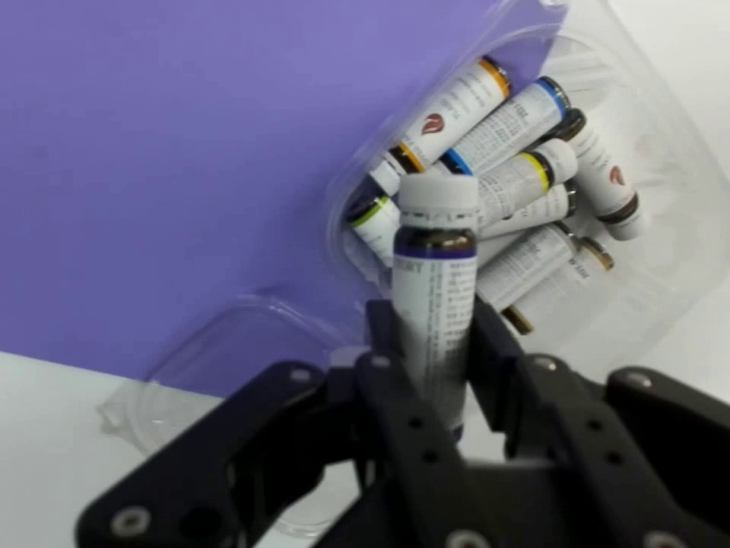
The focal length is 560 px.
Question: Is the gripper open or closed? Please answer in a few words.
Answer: Closed around an object.

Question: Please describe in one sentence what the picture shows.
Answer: A black gripper holds a small dark bottle with a white cap and a white label above a clear plastic container of similar bottles, with a purple sheet on a white surface.

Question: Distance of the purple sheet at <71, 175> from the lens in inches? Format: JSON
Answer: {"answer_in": 10.5}

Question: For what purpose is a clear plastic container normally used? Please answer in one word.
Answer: Storage

